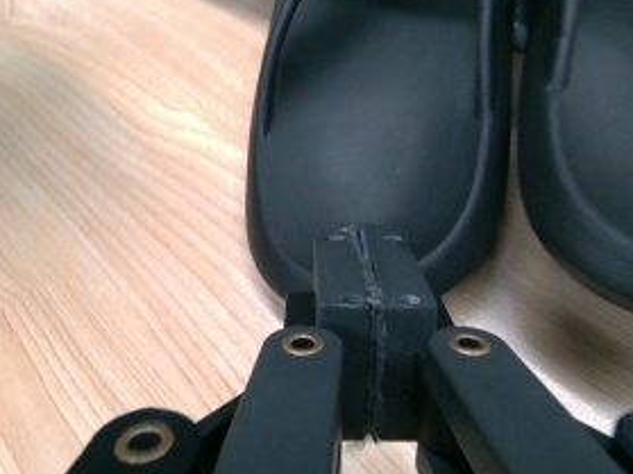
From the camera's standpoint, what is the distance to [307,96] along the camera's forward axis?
18.7 centimetres

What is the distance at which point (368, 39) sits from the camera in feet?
0.628

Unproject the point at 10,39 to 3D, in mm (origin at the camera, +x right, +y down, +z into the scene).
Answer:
(-214, -138, 343)

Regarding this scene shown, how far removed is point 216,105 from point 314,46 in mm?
75

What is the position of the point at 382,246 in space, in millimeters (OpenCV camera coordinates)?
(13, 2, 95)

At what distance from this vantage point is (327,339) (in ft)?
0.239

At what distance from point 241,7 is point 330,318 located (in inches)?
10.72

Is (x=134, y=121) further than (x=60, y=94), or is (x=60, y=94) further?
(x=60, y=94)

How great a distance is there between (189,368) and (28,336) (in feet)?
0.240

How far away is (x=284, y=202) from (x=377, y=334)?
0.326 feet

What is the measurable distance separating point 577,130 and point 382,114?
2.58 inches

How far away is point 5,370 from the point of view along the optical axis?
185 mm

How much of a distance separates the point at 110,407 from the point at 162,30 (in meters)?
0.232

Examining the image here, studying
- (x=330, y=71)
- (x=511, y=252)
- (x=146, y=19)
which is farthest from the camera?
(x=146, y=19)

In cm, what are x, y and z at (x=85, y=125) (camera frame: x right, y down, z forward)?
(-12.4, -6.0, 26.4)

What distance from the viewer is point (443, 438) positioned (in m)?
0.069

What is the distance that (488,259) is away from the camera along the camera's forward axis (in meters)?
0.168

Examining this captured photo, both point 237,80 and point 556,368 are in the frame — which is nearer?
point 556,368

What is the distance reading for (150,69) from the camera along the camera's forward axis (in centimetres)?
28.2

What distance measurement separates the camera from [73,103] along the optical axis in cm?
27.9

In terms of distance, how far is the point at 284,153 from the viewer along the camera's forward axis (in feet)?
0.591

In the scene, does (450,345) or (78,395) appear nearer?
(450,345)

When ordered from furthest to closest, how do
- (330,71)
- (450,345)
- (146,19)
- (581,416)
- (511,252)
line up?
1. (146,19)
2. (330,71)
3. (511,252)
4. (581,416)
5. (450,345)
